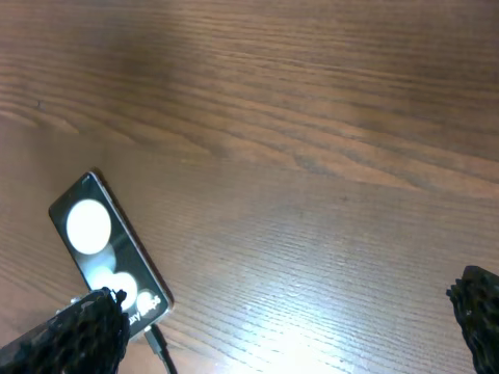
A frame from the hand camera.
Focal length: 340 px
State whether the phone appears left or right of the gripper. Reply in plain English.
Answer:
Going by the photo, left.
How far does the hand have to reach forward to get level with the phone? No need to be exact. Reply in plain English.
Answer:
20 cm from the fingertips.
